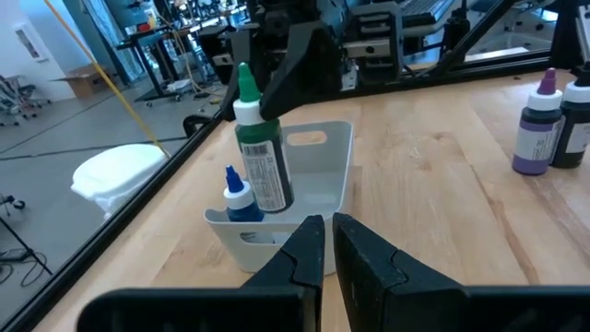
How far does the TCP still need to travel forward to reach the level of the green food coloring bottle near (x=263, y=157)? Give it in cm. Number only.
11.6

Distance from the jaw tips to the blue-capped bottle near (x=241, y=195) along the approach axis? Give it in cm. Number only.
15.7

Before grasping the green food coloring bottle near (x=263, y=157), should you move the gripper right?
no

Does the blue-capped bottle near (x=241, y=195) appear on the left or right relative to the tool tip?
left

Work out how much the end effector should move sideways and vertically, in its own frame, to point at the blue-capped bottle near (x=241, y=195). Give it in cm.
left: 6.3 / down: 6.2

